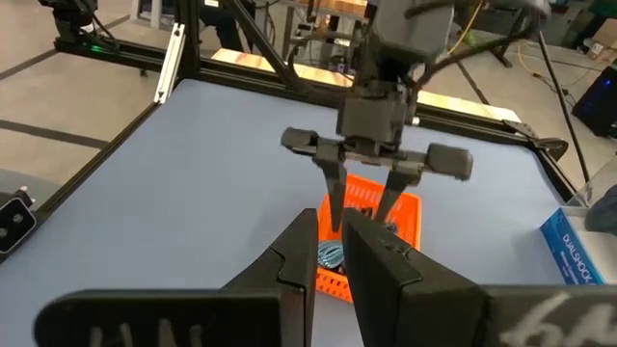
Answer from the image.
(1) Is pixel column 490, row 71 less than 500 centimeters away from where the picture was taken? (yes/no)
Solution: yes
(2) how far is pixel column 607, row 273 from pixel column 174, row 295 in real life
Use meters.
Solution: 0.484
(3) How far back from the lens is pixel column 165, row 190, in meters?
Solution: 0.399
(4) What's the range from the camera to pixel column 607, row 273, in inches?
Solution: 13.8
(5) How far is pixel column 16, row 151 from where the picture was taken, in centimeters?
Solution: 144.2
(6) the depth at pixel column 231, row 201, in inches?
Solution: 15.8
